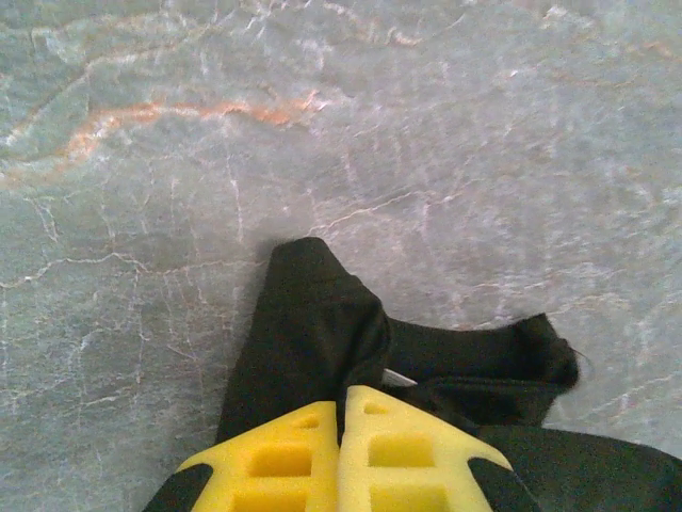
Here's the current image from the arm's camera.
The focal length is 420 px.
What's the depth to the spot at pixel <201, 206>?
The spot at pixel <201, 206> sits about 5.6 in away.

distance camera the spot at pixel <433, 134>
Close to 7.1 in.

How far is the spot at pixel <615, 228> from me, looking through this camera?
The depth is 9.2 in.

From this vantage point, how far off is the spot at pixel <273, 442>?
Maybe 2.8 in.

